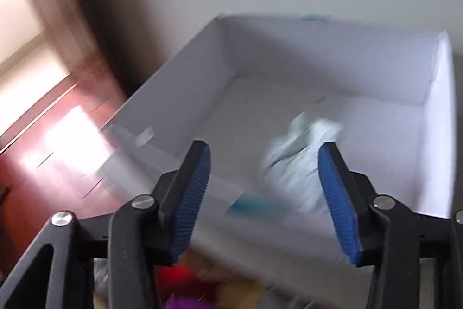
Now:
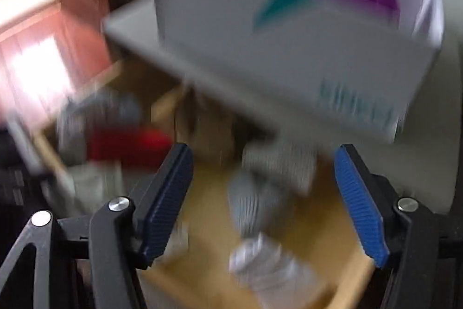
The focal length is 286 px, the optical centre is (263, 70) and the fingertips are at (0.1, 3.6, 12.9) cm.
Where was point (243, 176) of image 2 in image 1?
[270, 296]
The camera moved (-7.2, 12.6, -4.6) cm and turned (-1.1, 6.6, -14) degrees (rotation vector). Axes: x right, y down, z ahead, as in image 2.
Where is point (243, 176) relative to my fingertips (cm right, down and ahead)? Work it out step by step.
Same point in image 1: (270, 296)
Lens distortion: too large to triangulate
Depth by eye ≈ 31.7 cm
Right of the camera ≈ -2.4 cm
Down from the camera ≈ 12.3 cm
From the fingertips = (right, down, depth) − fingertips = (-2.4, 12.3, 31.7) − (0.1, 3.6, 12.9) = (-2.5, 8.7, 18.8) cm
Between the fingers? no
